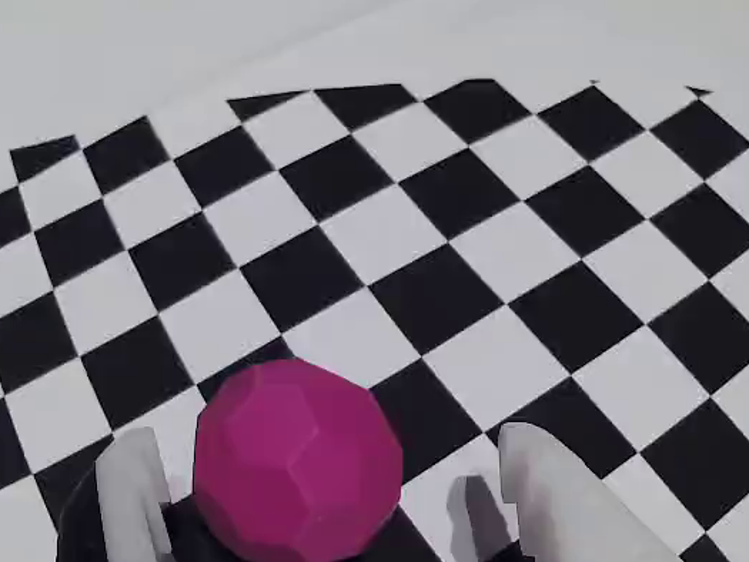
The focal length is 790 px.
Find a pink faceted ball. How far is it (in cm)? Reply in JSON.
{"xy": [297, 451], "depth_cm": 10.5}
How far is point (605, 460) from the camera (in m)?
0.136
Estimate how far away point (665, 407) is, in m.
0.142
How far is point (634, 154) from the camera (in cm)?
17.8
